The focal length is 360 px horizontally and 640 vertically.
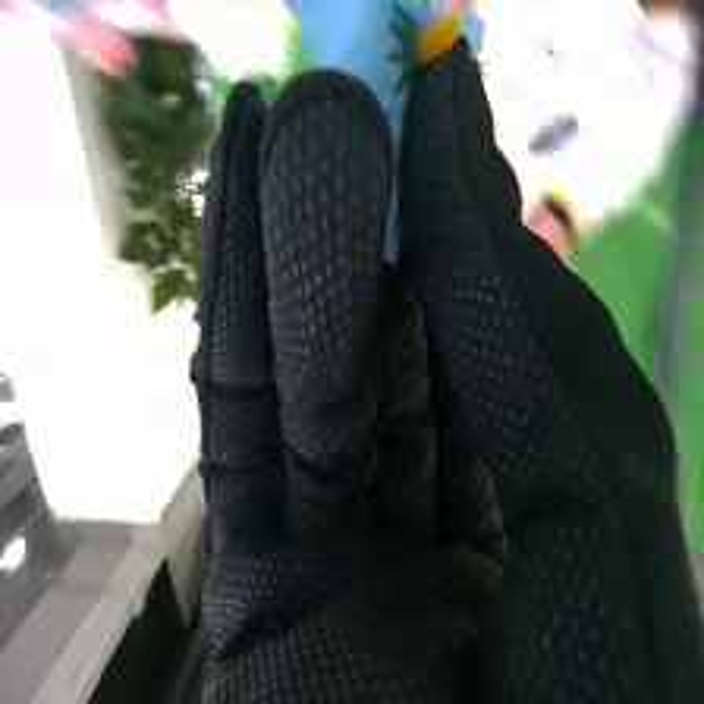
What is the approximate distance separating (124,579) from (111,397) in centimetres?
107.3

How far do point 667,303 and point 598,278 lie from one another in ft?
0.702

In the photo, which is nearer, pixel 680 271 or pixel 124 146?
pixel 680 271

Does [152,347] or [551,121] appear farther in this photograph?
[152,347]

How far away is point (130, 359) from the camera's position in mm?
2149

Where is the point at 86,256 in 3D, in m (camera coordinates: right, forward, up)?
(-1.512, 1.976, 0.295)

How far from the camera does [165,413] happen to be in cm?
226.6

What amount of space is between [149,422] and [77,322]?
516mm

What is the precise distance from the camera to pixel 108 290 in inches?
80.18

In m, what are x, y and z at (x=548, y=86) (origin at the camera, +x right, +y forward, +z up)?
(0.368, 0.673, 0.283)

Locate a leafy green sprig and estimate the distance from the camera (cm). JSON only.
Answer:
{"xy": [149, 174], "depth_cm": 194.4}

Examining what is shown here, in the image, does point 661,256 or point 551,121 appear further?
point 661,256

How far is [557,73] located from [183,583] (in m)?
3.039

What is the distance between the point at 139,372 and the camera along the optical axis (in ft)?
7.139

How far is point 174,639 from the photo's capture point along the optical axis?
113.49 inches

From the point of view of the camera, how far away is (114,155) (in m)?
1.899

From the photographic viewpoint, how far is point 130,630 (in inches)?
103.43

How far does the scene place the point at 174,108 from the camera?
74.36 inches
